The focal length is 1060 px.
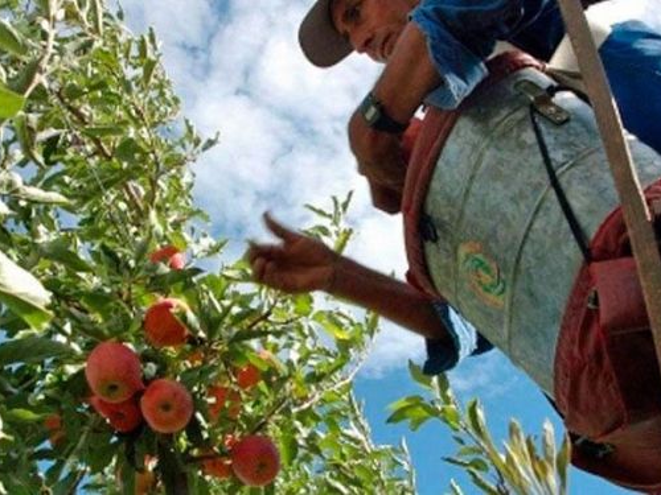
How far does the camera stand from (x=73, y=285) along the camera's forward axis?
2536mm

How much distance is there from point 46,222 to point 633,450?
1.72 m

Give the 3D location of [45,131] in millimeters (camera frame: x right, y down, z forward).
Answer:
(-729, -298, 2709)

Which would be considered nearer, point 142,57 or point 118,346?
point 118,346

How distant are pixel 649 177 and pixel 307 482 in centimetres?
233

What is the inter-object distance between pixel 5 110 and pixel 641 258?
2.06 feet

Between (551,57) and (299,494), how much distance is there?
2.10 metres

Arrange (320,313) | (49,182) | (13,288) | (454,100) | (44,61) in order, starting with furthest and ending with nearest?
(320,313), (49,182), (44,61), (454,100), (13,288)

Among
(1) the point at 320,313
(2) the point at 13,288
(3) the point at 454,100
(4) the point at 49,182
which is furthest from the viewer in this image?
(1) the point at 320,313

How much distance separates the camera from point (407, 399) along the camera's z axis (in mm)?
2945

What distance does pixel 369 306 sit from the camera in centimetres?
204

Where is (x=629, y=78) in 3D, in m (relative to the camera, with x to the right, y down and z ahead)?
(0.44, -0.25, 1.55)

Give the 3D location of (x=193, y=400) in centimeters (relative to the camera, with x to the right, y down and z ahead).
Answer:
(-32, 36, 247)

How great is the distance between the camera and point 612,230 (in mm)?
1237

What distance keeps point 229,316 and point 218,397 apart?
21 cm

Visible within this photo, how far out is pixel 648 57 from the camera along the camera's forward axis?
5.09 ft

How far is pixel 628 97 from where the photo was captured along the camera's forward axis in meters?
1.55

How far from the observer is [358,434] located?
10.8 ft

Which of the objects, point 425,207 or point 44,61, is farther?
point 44,61

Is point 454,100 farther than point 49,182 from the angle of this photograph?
No

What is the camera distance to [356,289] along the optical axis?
205 centimetres

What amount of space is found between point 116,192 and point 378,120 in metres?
1.56

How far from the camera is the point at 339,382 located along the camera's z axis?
2948mm
